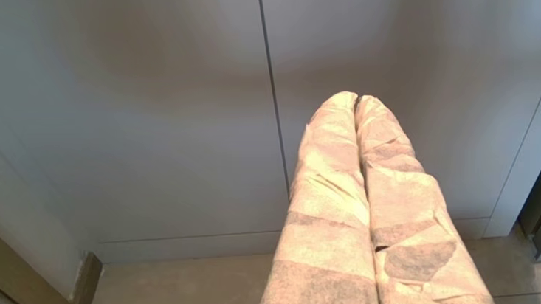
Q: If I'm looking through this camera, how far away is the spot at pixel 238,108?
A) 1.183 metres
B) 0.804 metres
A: B
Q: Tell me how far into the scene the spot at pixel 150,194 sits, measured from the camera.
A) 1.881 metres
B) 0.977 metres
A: B
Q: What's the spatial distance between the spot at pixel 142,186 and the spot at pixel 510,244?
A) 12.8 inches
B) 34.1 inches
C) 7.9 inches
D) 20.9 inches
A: B
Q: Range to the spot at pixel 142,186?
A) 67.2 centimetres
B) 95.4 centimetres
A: B
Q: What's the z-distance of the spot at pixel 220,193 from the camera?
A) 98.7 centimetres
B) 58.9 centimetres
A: A
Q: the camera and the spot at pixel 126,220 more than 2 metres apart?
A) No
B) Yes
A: A
